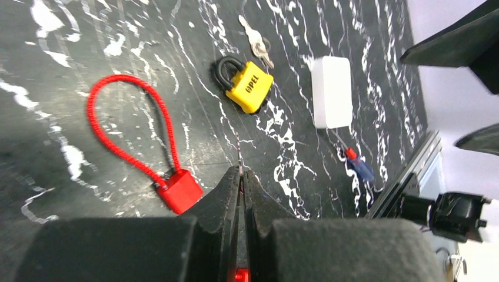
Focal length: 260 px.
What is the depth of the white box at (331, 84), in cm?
37.7
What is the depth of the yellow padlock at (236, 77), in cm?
28.2
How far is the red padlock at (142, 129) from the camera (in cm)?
23.2
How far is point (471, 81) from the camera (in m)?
0.594
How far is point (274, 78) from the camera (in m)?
0.334
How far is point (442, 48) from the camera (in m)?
0.212
